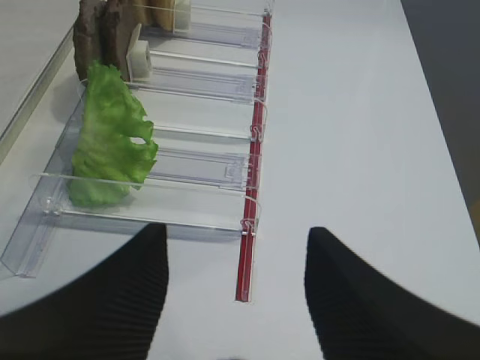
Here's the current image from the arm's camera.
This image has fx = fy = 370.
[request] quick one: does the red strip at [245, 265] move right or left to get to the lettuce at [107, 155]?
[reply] left
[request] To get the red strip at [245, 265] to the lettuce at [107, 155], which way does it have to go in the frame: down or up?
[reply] up
